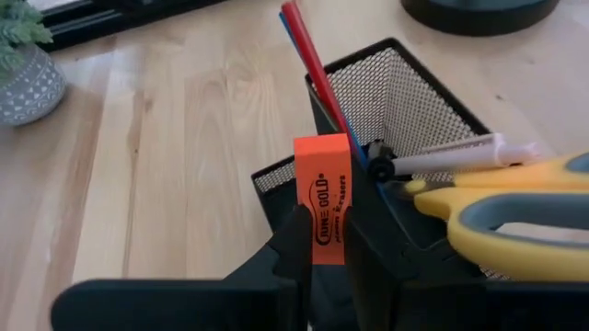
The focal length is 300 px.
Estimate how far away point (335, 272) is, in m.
0.20
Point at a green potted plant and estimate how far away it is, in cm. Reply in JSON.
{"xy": [33, 84], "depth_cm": 29.5}
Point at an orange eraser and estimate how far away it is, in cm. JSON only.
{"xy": [322, 151], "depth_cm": 10.1}
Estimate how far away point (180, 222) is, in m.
0.24
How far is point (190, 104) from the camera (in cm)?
30.3
